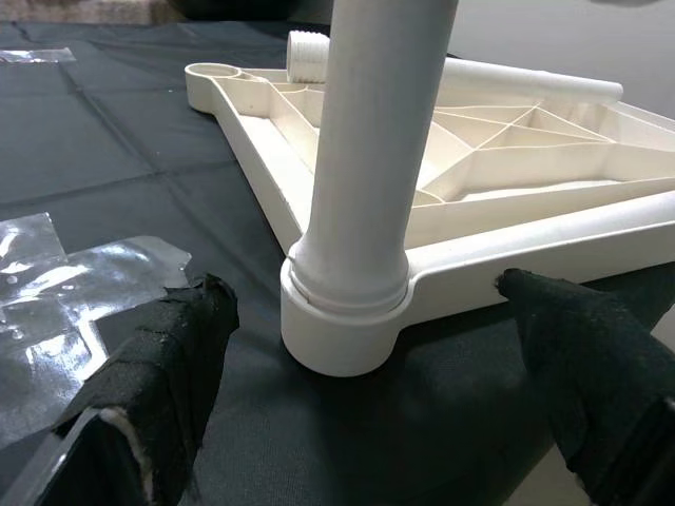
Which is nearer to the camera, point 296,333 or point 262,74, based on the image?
point 296,333

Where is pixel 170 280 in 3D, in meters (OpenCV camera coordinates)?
(-0.086, 0.014, 0.217)

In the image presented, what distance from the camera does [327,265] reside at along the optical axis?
0.439ft

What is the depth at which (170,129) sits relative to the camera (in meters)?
0.386

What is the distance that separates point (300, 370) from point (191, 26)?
0.857m

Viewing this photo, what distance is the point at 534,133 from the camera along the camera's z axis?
0.340m

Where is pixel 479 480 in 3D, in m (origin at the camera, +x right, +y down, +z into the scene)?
(0.052, 0.083, 0.153)

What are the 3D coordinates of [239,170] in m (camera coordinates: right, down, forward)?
(-0.076, -0.065, 0.330)

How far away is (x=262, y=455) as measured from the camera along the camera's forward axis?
14.4cm

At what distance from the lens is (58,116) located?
397 millimetres

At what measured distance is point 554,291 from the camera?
0.087 m

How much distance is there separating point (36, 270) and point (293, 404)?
15.3 centimetres

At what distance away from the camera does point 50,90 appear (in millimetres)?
454

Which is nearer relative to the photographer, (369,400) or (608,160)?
(369,400)

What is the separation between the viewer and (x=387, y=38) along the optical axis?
0.096 metres

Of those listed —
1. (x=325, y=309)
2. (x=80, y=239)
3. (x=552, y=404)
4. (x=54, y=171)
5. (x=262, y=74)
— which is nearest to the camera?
(x=552, y=404)

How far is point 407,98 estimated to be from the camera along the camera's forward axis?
10.4cm

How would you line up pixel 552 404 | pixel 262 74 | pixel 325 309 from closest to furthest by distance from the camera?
pixel 552 404 → pixel 325 309 → pixel 262 74

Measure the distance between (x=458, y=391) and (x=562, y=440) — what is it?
0.104m

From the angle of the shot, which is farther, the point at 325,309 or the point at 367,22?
the point at 325,309

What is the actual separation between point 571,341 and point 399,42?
0.240 ft

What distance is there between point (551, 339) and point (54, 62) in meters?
0.673
